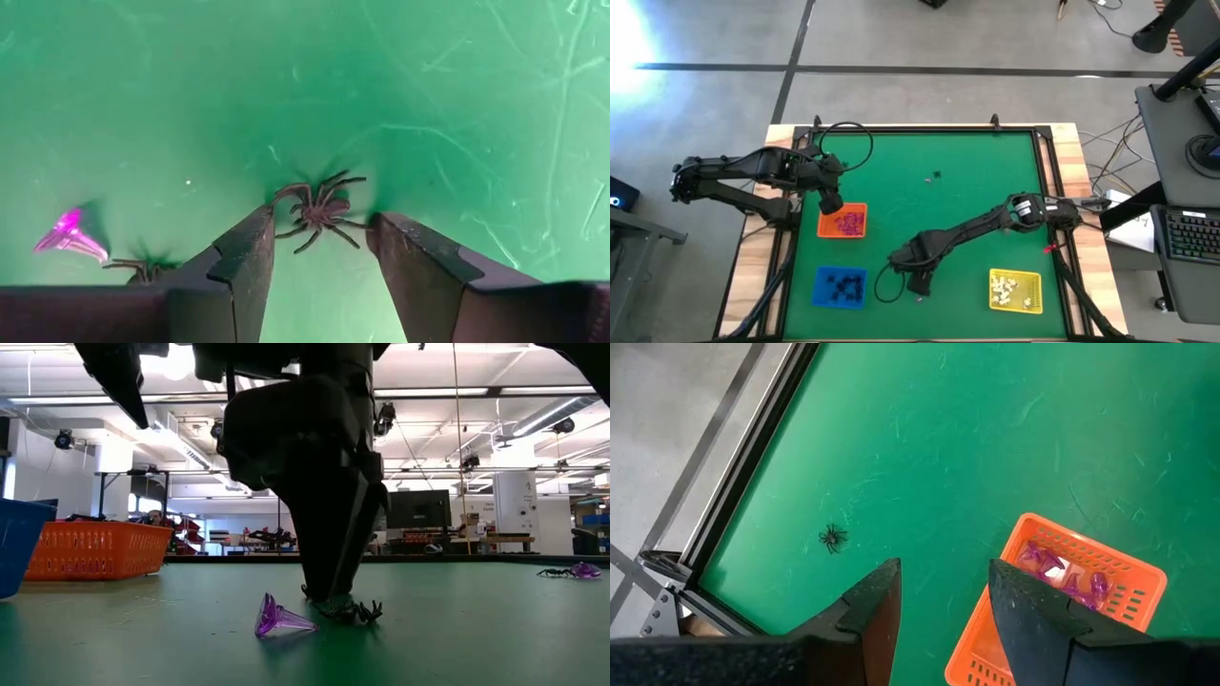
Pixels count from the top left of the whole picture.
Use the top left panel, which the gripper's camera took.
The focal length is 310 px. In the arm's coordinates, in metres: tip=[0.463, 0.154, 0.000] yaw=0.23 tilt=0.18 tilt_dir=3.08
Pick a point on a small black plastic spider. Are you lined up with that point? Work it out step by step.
Small black plastic spider: at (319, 211)
Going straight down, the gripper lands at: (334, 224)
Offset right in the image ≈ -0.006 m
Offset up in the image ≈ 0.006 m
Image right, in the arm's axes = (cos(yaw), sin(yaw)) = (cos(0.23), sin(0.23)) = (0.974, 0.228)
Image up, in the arm's axes = (-sin(yaw), cos(yaw)) = (-0.228, 0.974)
Move = offset right × image right + offset up × image up = -0.006 × (0.974, 0.228) + 0.006 × (-0.228, 0.974) = (-0.007, 0.004) m
New position = tip + move = (0.463, 0.154) + (-0.007, 0.004) = (0.456, 0.158) m
Distance to move = √((-0.007)² + 0.004²) = 0.008 m
Lined up (within 0.02 m)? 0.008 < 0.02, so yes
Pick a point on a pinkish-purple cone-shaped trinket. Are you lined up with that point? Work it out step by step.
Pinkish-purple cone-shaped trinket: at (69, 235)
Going straight down, the gripper lands at: (334, 224)
Offset right in the image ≈ -0.100 m
Offset up in the image ≈ -0.007 m
Image right, in the arm's axes = (cos(yaw), sin(yaw)) = (cos(0.23), sin(0.23)) = (0.974, 0.228)
Image up, in the arm's axes = (-sin(yaw), cos(yaw)) = (-0.228, 0.974)
Move = offset right × image right + offset up × image up = -0.100 × (0.974, 0.228) + (-0.007) × (-0.228, 0.974) = (-0.096, -0.030) m
New position = tip + move = (0.463, 0.154) + (-0.096, -0.030) = (0.367, 0.124) m
Distance to move = √((-0.096)² + (-0.030)²) = 0.101 m
Lined up (within 0.02 m)? 0.101 ≥ 0.02, so no
